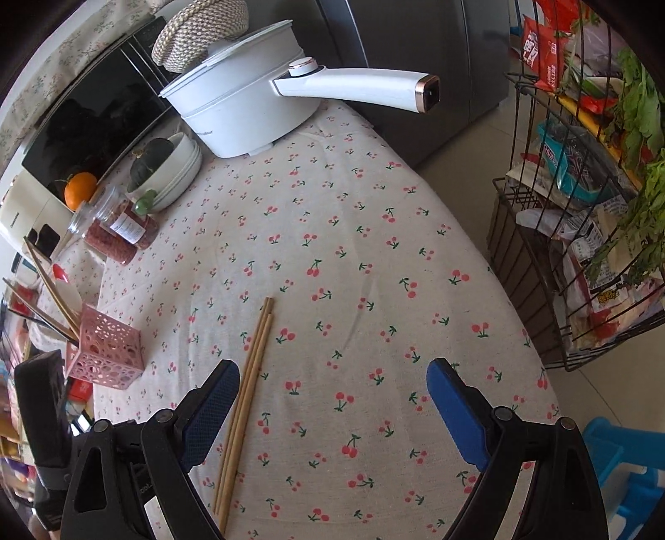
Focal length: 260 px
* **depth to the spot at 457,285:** 18.3 centimetres
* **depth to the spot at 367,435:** 16.0 centimetres
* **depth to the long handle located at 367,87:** 18.4 centimetres
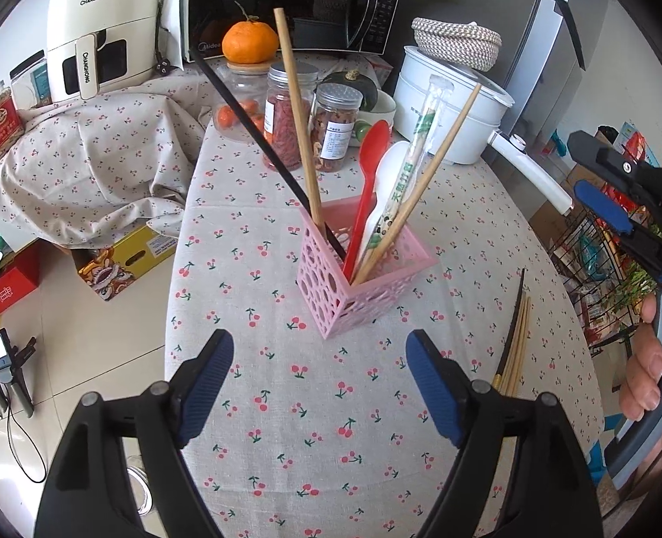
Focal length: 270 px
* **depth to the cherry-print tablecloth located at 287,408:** 19.9 centimetres
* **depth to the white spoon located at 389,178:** 18.9 centimetres
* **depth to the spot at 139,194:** 43.6 centimetres
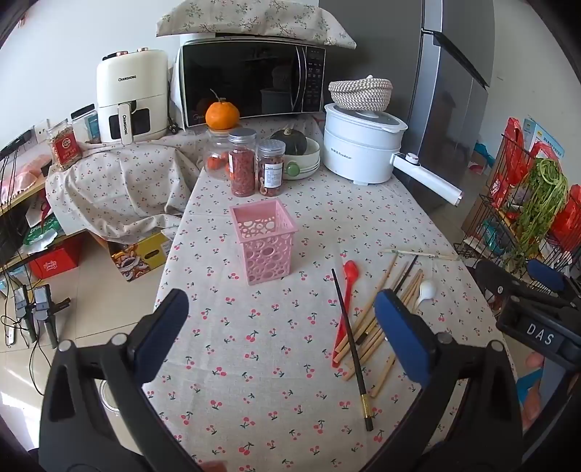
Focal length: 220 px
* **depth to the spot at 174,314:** 8.8 centimetres
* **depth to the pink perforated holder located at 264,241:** 28.2 centimetres
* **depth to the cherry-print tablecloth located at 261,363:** 24.1 centimetres
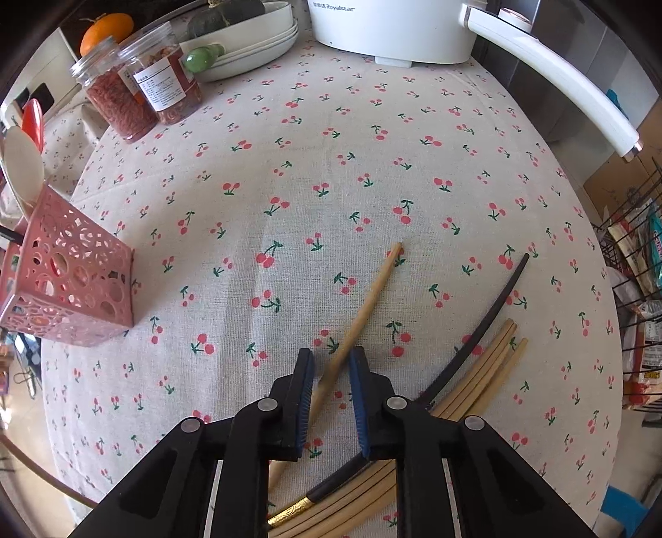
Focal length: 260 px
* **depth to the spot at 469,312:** 12.9 centimetres
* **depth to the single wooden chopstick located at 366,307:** 13.3 centimetres
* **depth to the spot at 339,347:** 12.9 centimetres
